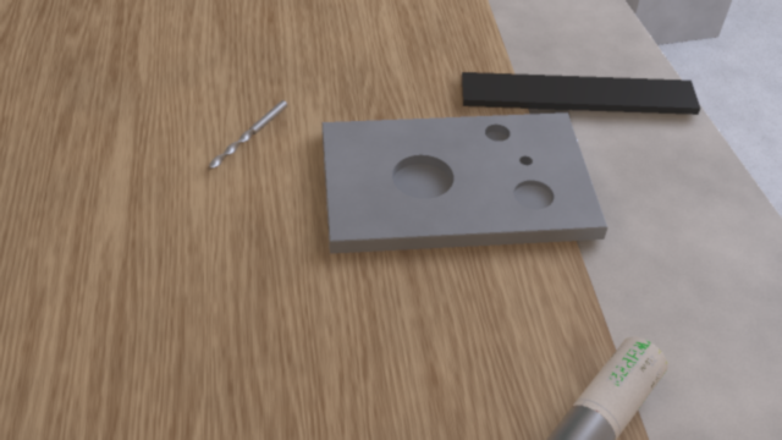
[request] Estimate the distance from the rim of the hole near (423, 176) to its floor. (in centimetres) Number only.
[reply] 0.6
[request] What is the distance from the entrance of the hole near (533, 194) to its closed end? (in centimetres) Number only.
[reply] 0.3
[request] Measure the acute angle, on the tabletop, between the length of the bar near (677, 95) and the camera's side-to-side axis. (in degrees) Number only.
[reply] 1
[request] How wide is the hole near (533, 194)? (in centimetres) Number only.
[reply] 2.0
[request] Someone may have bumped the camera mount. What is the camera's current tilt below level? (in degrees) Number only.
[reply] 48
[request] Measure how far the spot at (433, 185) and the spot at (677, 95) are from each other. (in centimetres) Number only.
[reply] 15.9
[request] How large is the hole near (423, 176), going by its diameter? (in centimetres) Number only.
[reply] 3.1
